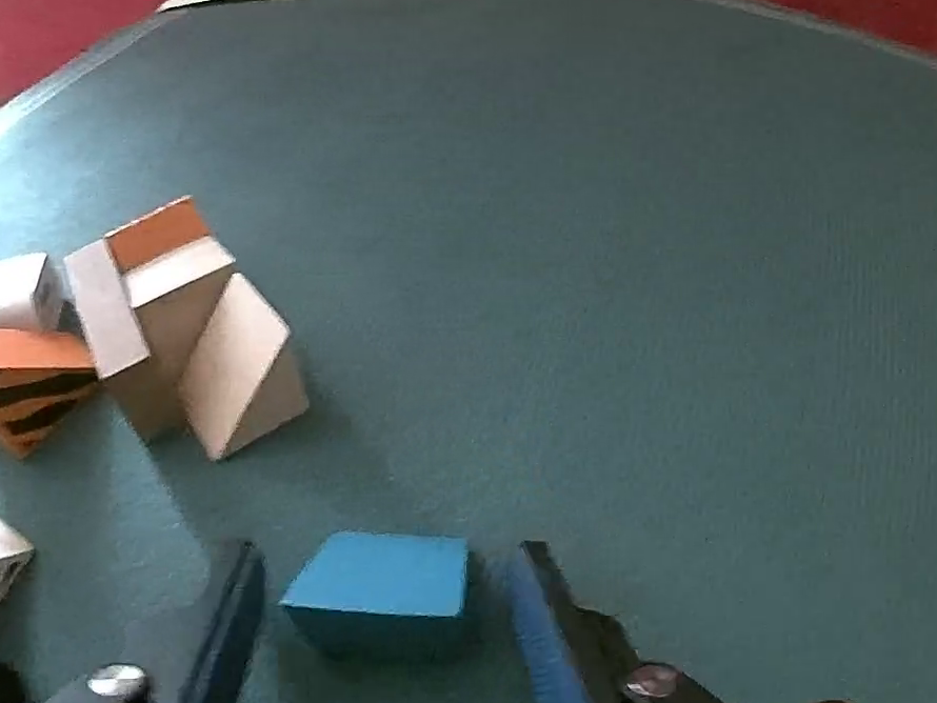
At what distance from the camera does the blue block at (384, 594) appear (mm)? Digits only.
110
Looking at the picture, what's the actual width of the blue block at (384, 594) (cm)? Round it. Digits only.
3
